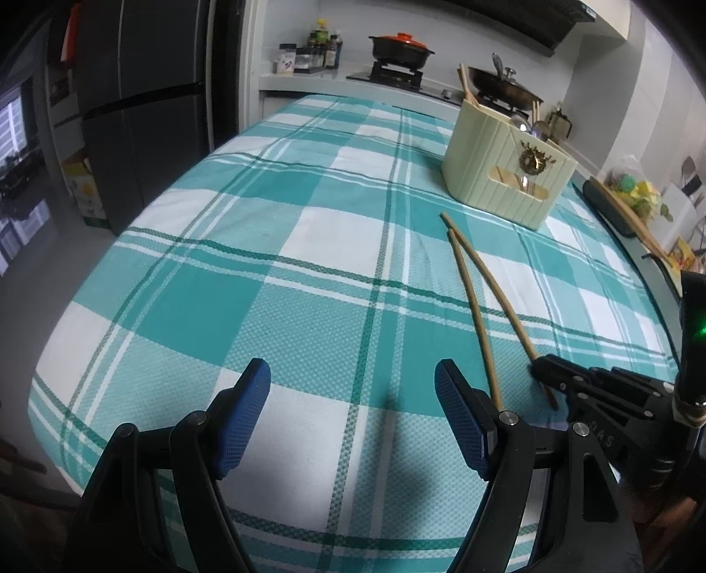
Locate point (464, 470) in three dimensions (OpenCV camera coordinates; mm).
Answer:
(65, 102, 121)

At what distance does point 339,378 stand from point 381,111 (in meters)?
0.662

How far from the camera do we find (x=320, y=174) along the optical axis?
29.9cm

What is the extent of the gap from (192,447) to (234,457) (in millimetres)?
17

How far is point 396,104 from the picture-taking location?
61.9 centimetres

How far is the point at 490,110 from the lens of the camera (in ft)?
0.990

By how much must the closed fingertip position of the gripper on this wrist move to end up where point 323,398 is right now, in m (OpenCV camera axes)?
(-0.015, 0.024, 0.011)

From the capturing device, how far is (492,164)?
0.263 meters

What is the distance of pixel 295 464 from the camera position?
11.4 cm

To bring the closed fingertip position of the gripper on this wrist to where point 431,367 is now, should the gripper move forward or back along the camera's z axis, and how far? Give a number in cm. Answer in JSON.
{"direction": "forward", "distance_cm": 3.4}

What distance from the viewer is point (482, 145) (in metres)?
0.254

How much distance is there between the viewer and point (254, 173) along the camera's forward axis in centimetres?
28.4

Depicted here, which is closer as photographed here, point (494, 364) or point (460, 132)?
point (494, 364)

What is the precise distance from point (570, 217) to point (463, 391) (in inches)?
21.14

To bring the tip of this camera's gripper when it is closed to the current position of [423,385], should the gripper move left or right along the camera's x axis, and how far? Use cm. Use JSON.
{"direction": "right", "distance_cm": 4.5}

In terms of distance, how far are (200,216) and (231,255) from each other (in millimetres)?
71

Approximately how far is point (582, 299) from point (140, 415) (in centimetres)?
42.8

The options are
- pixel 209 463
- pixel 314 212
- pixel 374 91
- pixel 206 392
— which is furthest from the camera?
pixel 374 91

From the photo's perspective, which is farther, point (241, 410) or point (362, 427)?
point (362, 427)

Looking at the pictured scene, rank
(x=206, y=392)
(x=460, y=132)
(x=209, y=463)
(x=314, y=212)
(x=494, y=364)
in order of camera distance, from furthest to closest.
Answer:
1. (x=460, y=132)
2. (x=314, y=212)
3. (x=494, y=364)
4. (x=206, y=392)
5. (x=209, y=463)

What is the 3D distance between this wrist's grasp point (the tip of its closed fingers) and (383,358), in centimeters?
3.9

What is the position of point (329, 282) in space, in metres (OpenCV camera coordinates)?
(-0.015, -0.007, 0.196)

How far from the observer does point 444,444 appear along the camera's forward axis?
131 mm

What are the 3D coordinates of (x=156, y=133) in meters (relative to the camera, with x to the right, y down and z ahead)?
(-0.694, -0.568, 0.664)

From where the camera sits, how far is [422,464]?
0.402ft

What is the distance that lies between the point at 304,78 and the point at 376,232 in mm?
667

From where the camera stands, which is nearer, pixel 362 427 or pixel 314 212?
pixel 362 427
